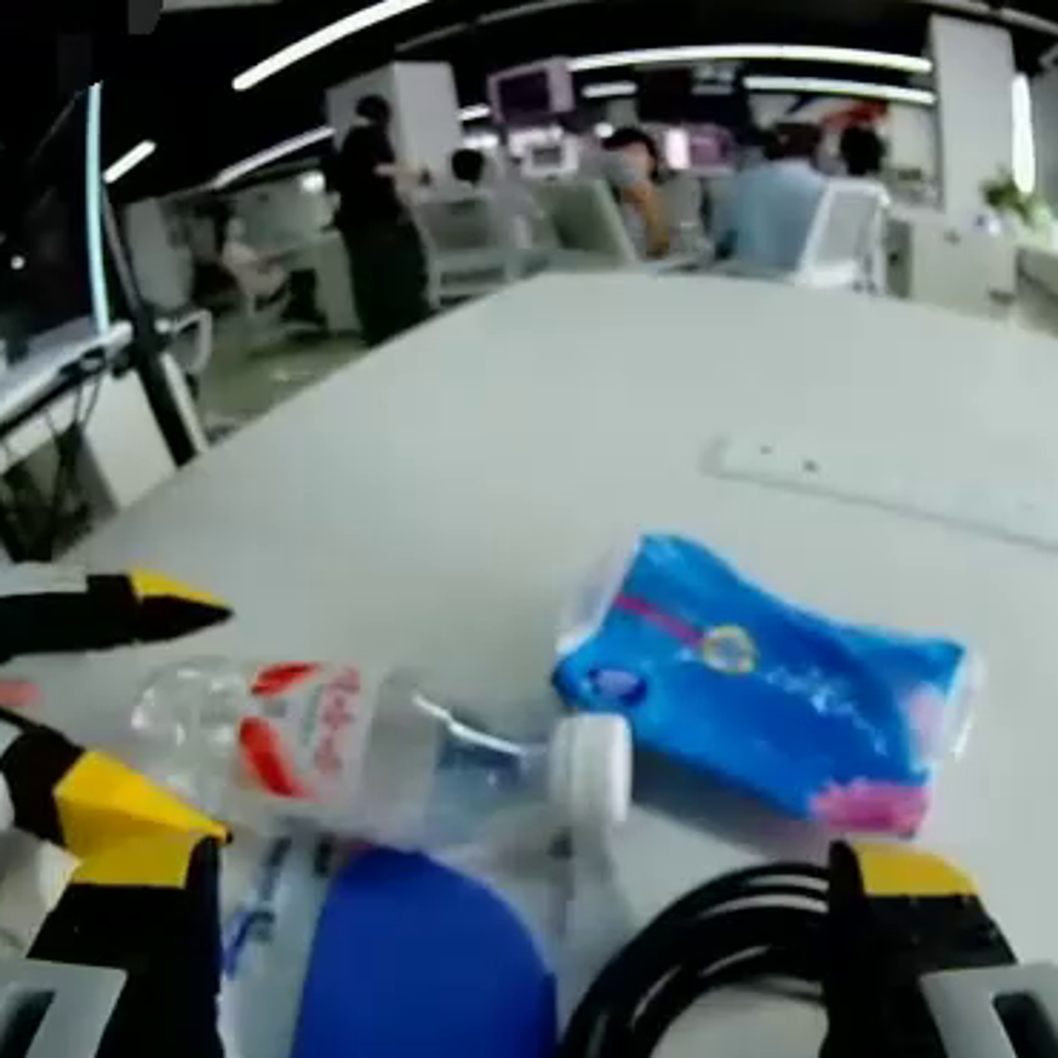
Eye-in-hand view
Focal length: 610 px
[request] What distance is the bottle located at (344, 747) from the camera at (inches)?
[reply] 6.1
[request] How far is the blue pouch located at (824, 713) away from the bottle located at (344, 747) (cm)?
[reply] 14.6
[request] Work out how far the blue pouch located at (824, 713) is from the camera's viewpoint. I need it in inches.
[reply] 6.8
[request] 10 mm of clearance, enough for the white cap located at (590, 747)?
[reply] nope
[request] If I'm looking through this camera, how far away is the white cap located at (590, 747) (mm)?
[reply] 155
